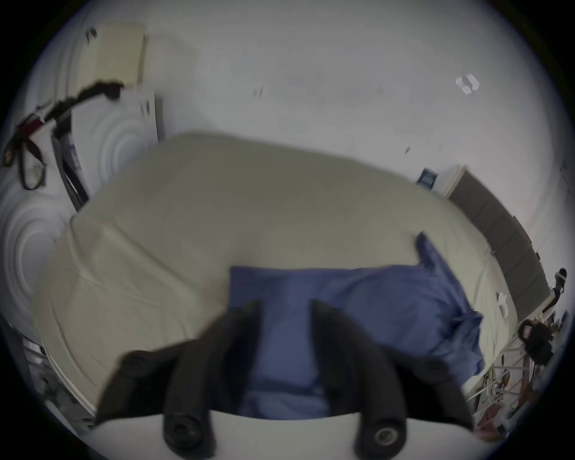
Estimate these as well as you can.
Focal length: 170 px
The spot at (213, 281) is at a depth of 24.4 centimetres.
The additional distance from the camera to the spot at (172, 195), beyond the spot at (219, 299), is 13.3 centimetres.
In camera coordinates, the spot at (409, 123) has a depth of 72.9 centimetres.
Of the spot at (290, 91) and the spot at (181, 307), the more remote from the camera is the spot at (290, 91).
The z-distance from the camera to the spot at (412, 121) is 71.8 centimetres.
